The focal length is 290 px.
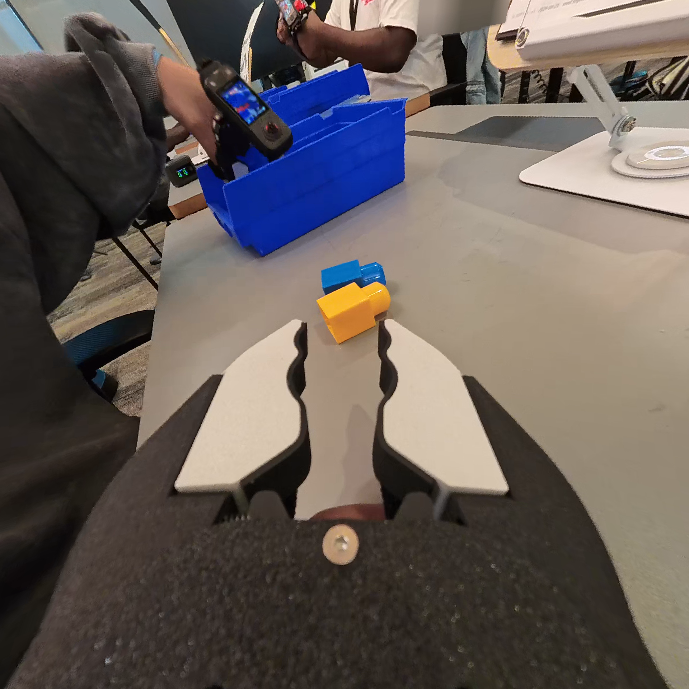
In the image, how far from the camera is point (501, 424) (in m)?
0.08

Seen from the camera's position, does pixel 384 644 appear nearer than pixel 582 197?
Yes

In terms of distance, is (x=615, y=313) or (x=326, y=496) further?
(x=615, y=313)

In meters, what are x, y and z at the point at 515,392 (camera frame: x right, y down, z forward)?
(0.106, 0.030, 0.180)

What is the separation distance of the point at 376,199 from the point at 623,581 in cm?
46.4

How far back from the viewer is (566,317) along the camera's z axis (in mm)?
207

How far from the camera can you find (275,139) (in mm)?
354

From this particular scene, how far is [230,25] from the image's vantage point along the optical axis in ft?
8.89

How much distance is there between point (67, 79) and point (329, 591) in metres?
0.50

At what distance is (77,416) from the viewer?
10.68 inches

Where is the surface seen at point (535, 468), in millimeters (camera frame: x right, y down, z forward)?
(43, 28, 66)

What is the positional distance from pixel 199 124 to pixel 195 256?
19.0 cm

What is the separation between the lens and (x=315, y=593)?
4.4 centimetres

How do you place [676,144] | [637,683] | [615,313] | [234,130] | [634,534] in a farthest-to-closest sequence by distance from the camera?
[234,130]
[676,144]
[615,313]
[634,534]
[637,683]

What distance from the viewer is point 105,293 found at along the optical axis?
8.251 ft

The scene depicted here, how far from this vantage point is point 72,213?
34.8 centimetres

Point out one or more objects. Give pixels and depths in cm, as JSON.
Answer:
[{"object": "grey tabletop", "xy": [522, 298], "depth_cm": 23.0}, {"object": "yellow block", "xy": [350, 309], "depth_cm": 23.4}, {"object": "white shirt", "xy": [398, 17], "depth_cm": 91.1}, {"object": "blue single-stud block", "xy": [350, 277], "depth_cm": 26.2}, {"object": "blue bin", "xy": [317, 186], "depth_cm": 39.6}]

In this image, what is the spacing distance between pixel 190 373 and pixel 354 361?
0.543 feet
